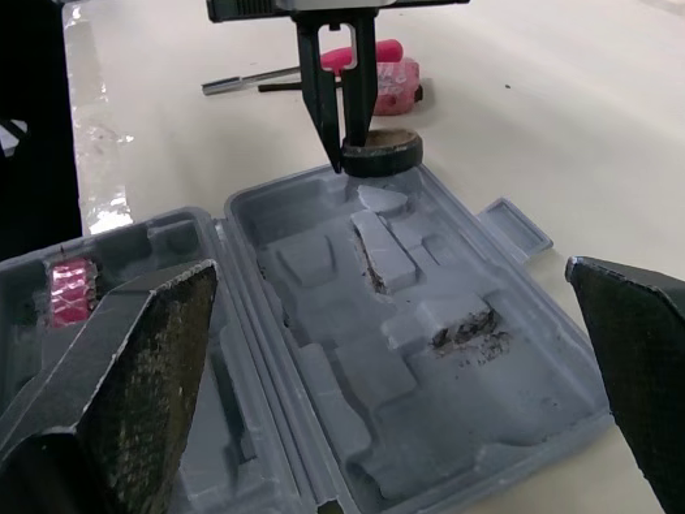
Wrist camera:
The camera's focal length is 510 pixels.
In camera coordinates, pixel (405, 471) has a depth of 18.5cm.
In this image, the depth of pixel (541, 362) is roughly 21.4cm.
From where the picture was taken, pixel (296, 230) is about 28.5cm away.
